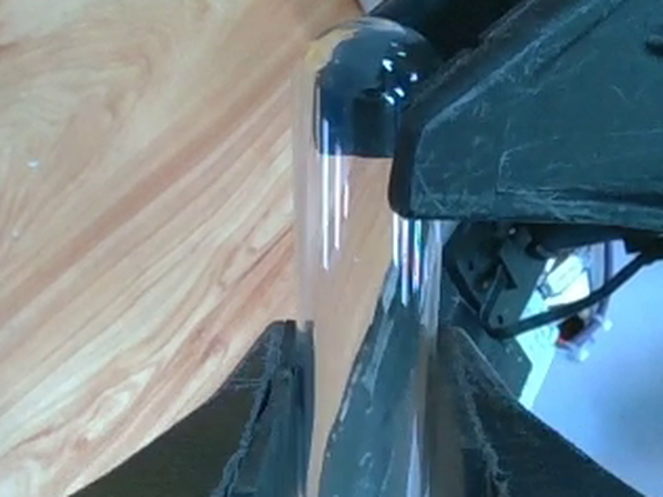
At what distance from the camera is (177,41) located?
39.2 centimetres

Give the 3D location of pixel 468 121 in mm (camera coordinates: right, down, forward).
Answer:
(16, -14, 103)

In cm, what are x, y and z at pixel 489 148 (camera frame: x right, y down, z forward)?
(1.8, -1.2, 10.5)

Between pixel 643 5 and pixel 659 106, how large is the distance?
0.53 inches

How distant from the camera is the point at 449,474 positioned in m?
0.12

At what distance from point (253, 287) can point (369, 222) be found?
0.29m

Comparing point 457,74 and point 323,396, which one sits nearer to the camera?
point 457,74

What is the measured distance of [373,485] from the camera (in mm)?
128

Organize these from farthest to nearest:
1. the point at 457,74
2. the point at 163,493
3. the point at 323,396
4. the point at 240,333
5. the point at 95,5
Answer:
the point at 240,333
the point at 95,5
the point at 323,396
the point at 457,74
the point at 163,493

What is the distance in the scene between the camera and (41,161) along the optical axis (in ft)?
1.09

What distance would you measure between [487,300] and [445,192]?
417 mm

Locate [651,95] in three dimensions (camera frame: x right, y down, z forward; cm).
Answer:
(4.0, -1.9, 11.1)

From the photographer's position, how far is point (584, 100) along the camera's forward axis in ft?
0.35

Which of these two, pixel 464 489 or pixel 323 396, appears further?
pixel 323 396

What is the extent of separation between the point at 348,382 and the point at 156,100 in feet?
0.90

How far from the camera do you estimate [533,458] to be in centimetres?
9.1

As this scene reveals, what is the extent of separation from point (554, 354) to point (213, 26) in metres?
0.31

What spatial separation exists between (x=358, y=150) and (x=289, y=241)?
0.31 m

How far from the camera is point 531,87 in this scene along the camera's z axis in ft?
0.34

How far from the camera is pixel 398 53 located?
0.11 m

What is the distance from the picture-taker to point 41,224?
1.078 feet

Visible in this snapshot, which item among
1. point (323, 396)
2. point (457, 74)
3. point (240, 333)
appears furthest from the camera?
point (240, 333)
